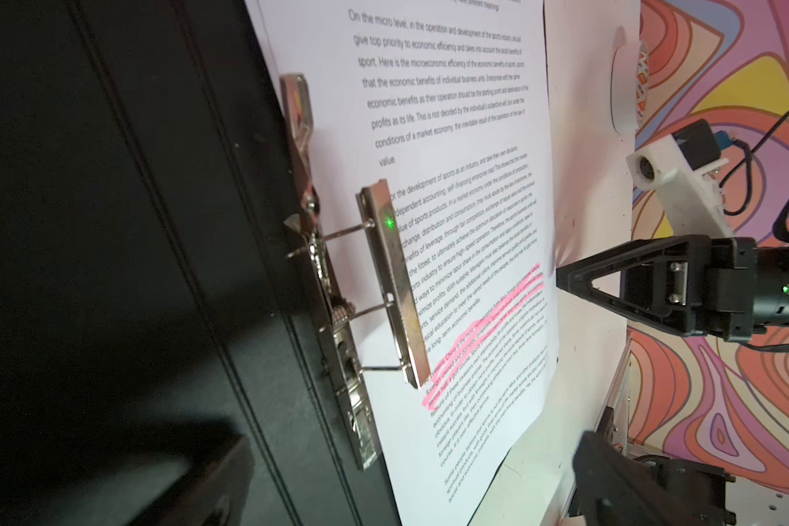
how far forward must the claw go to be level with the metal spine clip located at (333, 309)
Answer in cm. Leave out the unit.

3.2

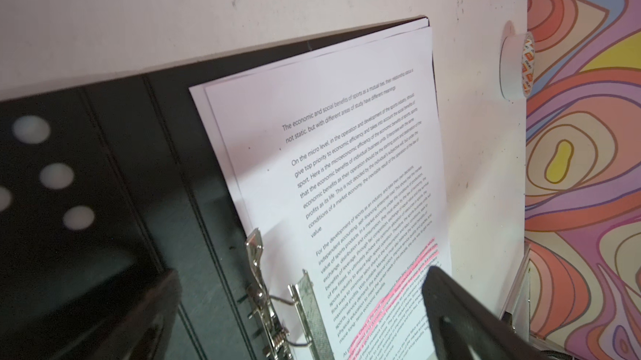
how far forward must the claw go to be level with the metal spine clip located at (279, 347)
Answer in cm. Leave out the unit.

1.6

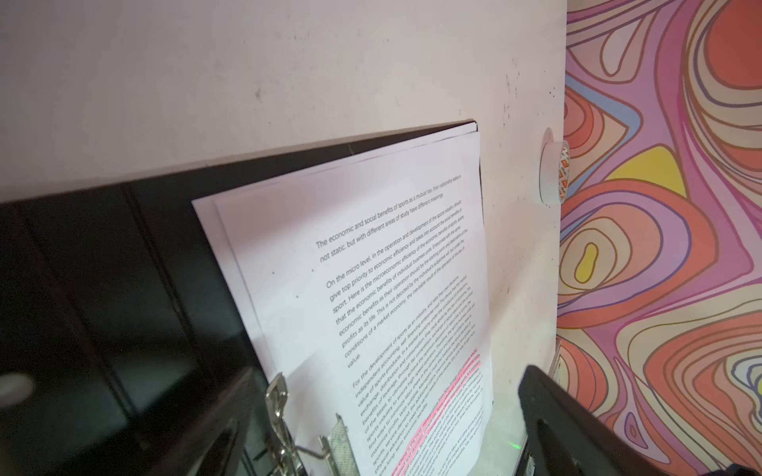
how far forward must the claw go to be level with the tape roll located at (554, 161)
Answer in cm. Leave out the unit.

33.3

